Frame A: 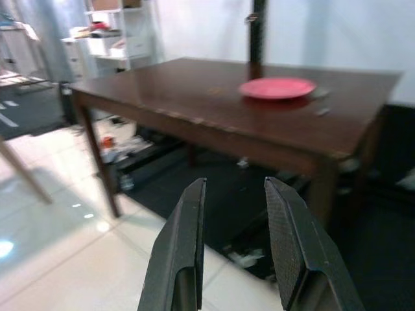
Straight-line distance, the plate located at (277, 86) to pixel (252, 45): 565 mm.
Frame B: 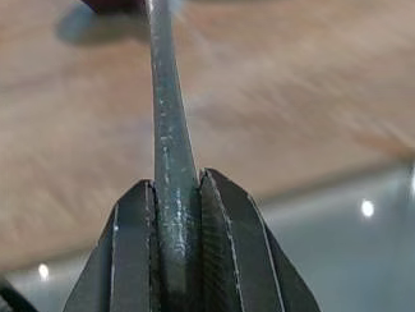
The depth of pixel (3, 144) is 283 mm.
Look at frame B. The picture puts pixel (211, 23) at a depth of 350 mm.
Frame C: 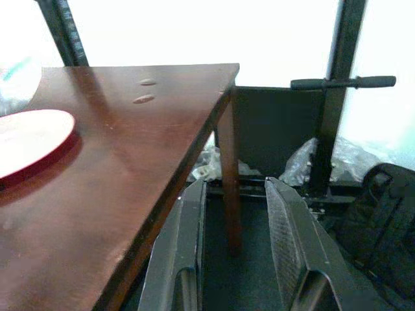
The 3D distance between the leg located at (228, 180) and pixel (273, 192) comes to 636 mm.
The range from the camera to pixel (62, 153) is 359 mm.
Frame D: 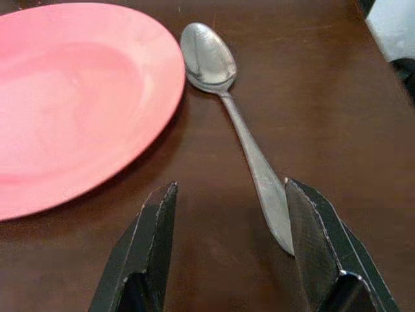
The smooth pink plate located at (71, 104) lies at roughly 189 mm from the camera.
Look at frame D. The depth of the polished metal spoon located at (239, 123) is 171 mm.
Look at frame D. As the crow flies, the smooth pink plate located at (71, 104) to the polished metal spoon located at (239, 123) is 122 mm.
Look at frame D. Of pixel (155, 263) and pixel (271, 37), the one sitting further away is pixel (271, 37).
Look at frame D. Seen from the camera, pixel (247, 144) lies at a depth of 162 mm.
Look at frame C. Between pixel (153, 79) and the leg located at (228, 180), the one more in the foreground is pixel (153, 79).
